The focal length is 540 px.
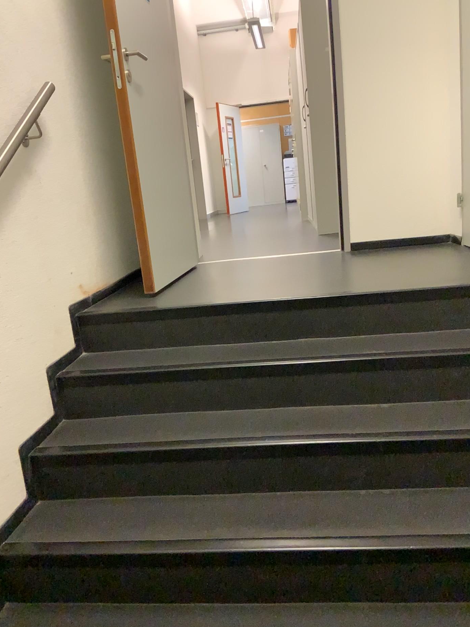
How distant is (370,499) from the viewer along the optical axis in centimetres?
160

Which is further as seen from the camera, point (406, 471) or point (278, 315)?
point (278, 315)

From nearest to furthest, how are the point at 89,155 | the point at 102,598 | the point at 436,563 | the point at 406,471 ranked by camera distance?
1. the point at 436,563
2. the point at 102,598
3. the point at 406,471
4. the point at 89,155

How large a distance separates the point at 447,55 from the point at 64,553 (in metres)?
3.00

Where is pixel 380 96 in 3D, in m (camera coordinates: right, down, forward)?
(0.82, -1.22, 3.04)

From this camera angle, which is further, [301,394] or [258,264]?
[258,264]

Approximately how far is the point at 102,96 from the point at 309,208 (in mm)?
2507

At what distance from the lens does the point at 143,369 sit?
197 centimetres

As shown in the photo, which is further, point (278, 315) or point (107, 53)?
point (107, 53)

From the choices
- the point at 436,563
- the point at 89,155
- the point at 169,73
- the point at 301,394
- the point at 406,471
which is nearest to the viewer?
the point at 436,563

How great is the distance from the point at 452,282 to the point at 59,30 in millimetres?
1916

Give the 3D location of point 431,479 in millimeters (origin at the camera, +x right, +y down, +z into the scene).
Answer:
(587, 494, 1621)

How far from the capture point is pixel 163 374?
1957 mm

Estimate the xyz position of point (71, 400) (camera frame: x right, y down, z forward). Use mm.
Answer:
(-598, 318, 1996)

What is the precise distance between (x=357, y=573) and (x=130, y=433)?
0.84 metres

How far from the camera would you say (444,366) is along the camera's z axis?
187 centimetres

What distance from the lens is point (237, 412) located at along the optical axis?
1881 mm

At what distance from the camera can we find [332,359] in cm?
190

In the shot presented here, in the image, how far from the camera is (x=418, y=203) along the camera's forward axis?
10.3 feet

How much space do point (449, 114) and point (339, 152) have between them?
2.09 ft

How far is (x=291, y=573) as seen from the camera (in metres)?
1.46

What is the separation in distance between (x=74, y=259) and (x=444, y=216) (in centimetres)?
211

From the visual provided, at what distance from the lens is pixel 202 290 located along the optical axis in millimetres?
2482
